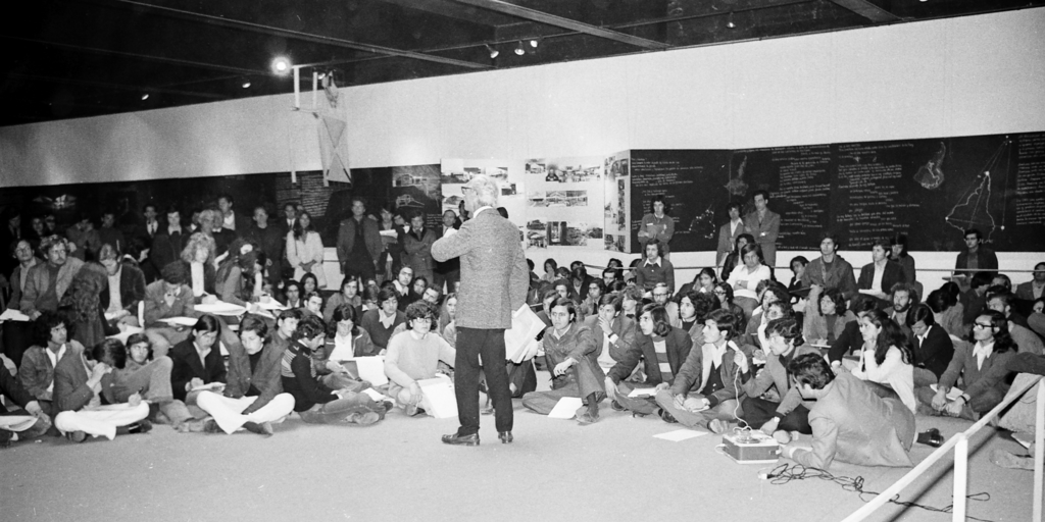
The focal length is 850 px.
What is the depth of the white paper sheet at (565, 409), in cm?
637.1
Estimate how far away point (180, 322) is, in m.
7.473
